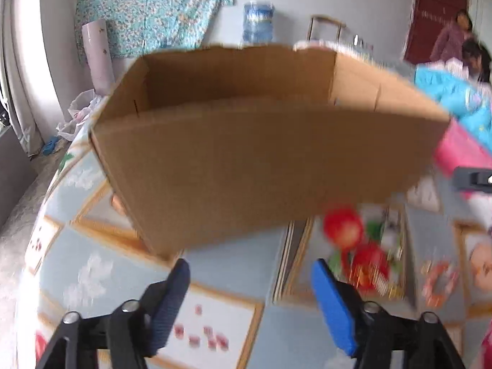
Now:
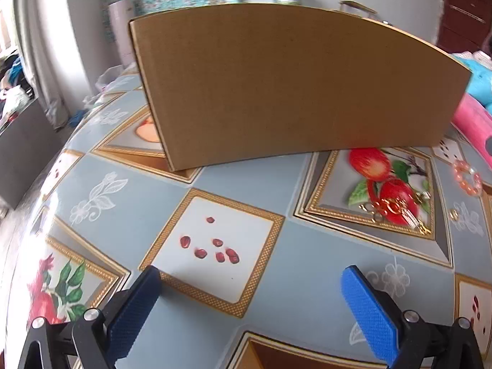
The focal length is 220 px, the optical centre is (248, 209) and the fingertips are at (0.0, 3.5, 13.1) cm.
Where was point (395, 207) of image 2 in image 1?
[367, 274]
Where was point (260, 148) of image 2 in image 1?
[238, 231]
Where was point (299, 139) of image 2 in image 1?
[276, 214]
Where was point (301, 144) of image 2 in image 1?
[278, 218]
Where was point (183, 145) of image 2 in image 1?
[162, 236]
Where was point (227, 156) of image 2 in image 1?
[206, 238]
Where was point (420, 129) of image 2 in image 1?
[395, 181]
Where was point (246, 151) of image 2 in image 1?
[224, 232]
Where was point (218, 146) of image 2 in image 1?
[197, 234]
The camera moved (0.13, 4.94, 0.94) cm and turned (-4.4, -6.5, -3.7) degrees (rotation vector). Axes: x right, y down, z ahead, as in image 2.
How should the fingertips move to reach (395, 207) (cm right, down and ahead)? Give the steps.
Same point in image 1: (367, 274)
Lens distortion: too large to triangulate
Estimated depth ≈ 13.9 cm
Right of the camera ≈ 11.1 cm
Down from the camera ≈ -0.1 cm
Offset = (right, down, depth) - fingertips = (11.1, -0.1, 13.9) - (0.0, 3.5, 13.1) = (11.1, -3.6, 0.8) cm
Would closing now pinch that exact spot? no
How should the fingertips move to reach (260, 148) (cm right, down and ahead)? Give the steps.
Same point in image 1: (238, 231)
Lens distortion: small
Without the rotation = (238, 231) rotated by (4.4, 6.5, 3.7) degrees = (262, 214)
Shift in y = 214 - 148 = 66 px
Pixels from centre = 214 - 209 = 5 px
Depth = (focal length × move down - pixels from centre × move ahead) / shift = (220 × 4.94 - 5 × 0.94) / 66 = (1086.8 - 4.7) / 66 = 1082.1 / 66 = 16.4 cm
Right of the camera ≈ 1.0 cm
Down from the camera ≈ -4.7 cm
Offset = (right, down, depth) - fingertips = (1.0, -4.7, 16.4) - (0.0, 3.5, 13.1) = (1.0, -8.2, 3.3) cm
Would closing now pinch that exact spot? no
